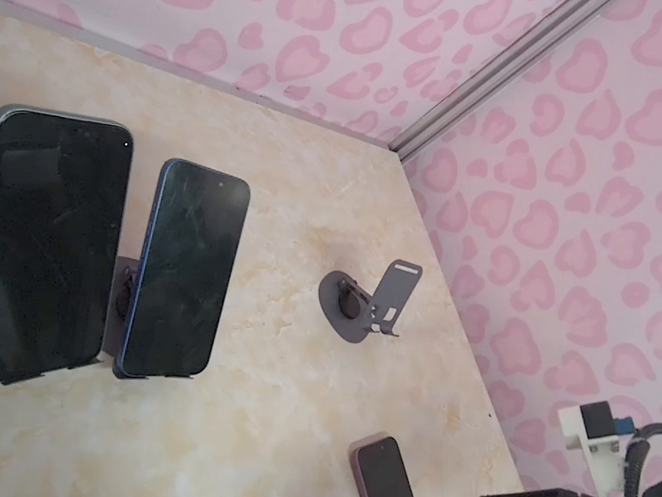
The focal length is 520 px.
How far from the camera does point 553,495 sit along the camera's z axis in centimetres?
41.2

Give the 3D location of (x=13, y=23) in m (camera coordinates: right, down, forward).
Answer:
(-0.258, -0.170, 0.478)

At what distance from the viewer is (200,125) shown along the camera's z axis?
1.903 feet

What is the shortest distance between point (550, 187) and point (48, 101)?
2.142 feet

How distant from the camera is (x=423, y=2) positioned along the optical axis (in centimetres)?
66.8

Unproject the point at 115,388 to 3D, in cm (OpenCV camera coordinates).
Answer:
(-15.3, 9.7, 38.7)

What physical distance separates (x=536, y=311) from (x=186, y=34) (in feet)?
1.963

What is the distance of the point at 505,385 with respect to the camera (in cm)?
81.4

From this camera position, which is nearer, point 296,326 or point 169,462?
point 169,462

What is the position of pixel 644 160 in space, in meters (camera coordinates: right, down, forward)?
(0.442, -0.115, 0.700)

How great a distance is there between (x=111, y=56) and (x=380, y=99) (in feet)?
1.308

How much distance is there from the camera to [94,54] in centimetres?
52.5

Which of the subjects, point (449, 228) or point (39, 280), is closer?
point (39, 280)

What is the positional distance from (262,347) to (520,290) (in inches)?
19.02

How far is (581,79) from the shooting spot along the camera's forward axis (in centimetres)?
76.0

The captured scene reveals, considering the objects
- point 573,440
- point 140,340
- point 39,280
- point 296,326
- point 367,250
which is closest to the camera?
point 39,280

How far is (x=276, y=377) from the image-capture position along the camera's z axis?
0.492 m

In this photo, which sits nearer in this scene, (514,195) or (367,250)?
(367,250)

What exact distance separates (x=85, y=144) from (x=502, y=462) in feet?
2.137

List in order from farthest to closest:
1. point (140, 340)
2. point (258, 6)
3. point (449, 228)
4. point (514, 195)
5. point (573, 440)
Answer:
point (449, 228) > point (514, 195) > point (258, 6) > point (573, 440) > point (140, 340)

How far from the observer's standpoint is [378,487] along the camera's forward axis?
1.657 feet

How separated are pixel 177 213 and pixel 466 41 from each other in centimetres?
55.3

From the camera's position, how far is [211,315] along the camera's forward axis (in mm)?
411
